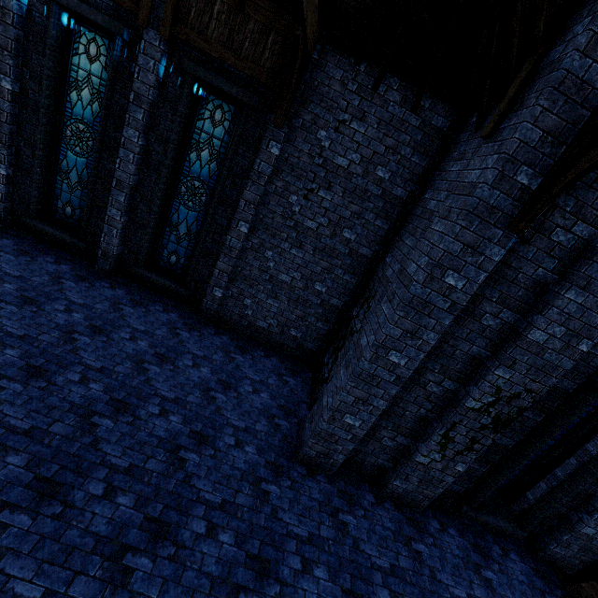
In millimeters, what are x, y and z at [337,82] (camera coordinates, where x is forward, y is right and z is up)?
(6223, 807, 4502)

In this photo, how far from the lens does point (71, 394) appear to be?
5020mm

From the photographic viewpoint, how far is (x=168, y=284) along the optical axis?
27.2 feet

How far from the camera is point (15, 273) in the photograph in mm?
6824

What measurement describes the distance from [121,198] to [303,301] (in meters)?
5.22

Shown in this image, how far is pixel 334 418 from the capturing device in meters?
5.39

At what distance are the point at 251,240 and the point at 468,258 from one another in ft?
16.6

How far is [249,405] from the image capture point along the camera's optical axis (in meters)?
6.56

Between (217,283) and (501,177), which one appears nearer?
(501,177)

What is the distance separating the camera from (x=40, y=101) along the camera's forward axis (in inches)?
274

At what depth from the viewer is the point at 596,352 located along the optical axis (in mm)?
4836

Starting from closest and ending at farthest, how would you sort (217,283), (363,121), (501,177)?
(501,177)
(363,121)
(217,283)

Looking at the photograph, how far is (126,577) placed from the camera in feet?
11.4

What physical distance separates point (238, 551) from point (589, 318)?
6.01 metres

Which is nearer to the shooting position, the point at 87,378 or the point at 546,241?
the point at 546,241

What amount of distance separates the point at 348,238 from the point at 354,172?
4.98 ft

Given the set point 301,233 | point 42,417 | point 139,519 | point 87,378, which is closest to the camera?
point 139,519

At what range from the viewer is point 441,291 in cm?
435

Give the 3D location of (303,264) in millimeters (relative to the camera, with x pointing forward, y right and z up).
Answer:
(7758, 109, 885)

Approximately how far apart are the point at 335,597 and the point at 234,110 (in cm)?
923

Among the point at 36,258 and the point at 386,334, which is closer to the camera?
the point at 386,334

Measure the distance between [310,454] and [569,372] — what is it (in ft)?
15.5

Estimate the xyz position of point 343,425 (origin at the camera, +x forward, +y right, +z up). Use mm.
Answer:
(5438, 807, -2302)
